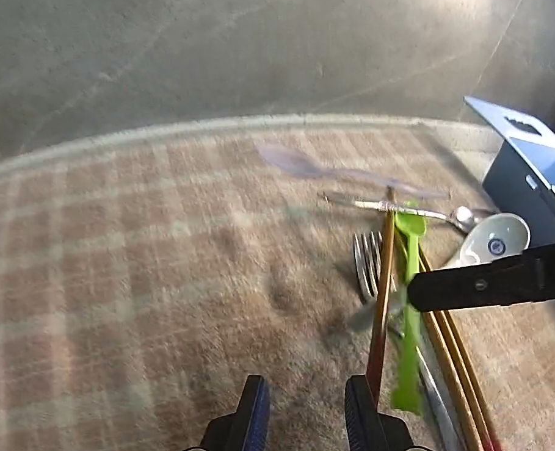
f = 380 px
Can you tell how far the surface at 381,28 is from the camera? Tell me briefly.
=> Measured from the camera, the surface at 381,28 is 13.8 inches away.
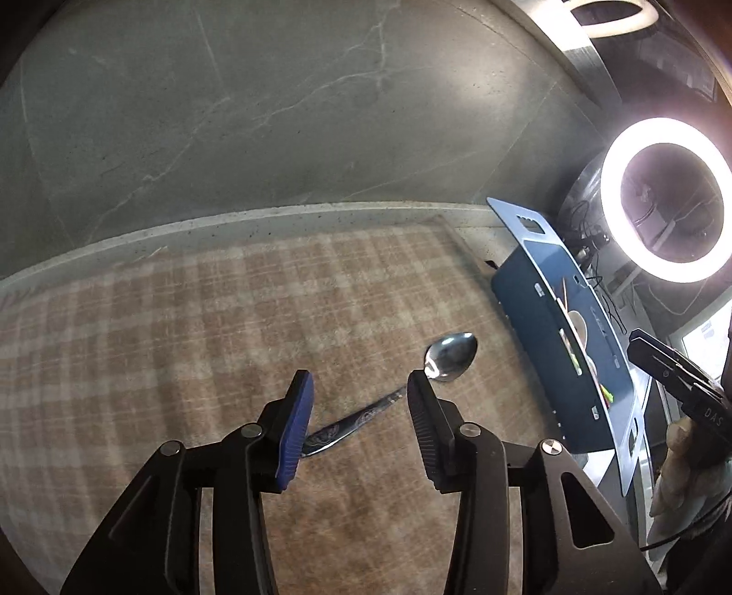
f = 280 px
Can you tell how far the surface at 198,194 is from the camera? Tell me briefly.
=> Measured from the camera, the surface at 198,194 is 9.5 inches away.
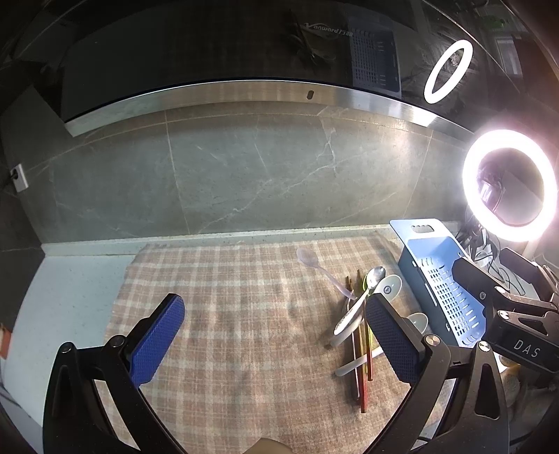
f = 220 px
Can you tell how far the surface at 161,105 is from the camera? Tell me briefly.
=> Measured from the camera, the surface at 161,105 is 9.7 inches away.
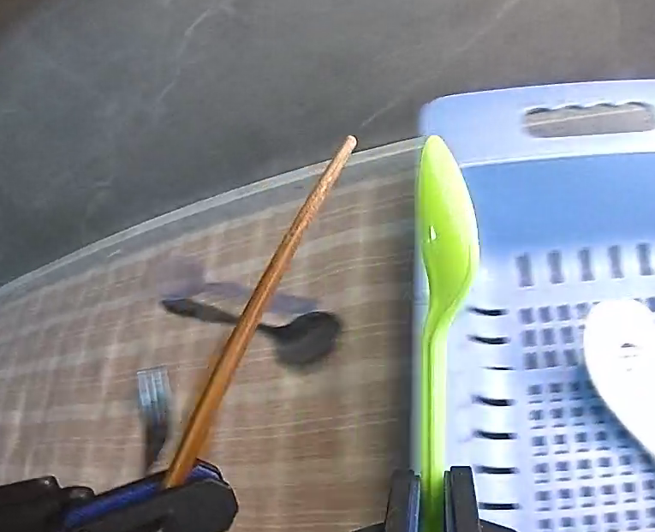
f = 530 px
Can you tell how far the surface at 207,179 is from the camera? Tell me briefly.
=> Measured from the camera, the surface at 207,179 is 18.7 inches away.
